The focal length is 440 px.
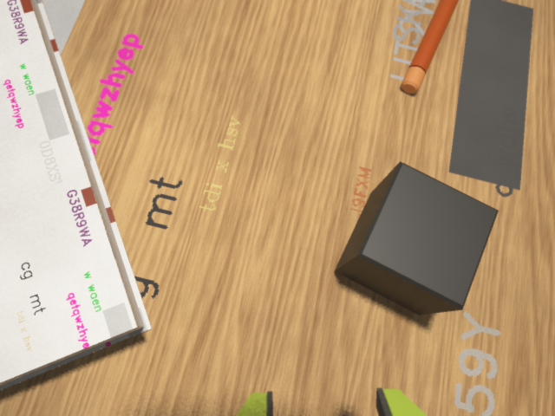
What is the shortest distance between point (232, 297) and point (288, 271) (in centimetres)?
2.3

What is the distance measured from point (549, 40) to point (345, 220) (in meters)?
0.137

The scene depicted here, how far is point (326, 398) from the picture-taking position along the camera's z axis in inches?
6.21

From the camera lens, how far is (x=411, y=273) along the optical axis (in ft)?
0.447

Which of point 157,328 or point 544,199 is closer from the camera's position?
point 157,328

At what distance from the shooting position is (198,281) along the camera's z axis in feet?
0.542

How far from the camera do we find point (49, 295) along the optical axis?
136mm

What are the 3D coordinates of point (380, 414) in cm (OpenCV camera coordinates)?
(2.4, 4.7, 10.2)

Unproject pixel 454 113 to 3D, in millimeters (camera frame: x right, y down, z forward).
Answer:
(78, -41, 195)

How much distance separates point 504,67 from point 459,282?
121 millimetres

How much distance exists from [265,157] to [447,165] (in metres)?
0.077

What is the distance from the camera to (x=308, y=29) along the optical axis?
201mm

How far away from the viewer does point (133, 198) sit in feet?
0.564

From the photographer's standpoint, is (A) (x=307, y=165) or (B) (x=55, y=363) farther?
(A) (x=307, y=165)

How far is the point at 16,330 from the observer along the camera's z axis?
0.434 feet

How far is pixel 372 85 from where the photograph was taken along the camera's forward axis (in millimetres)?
196
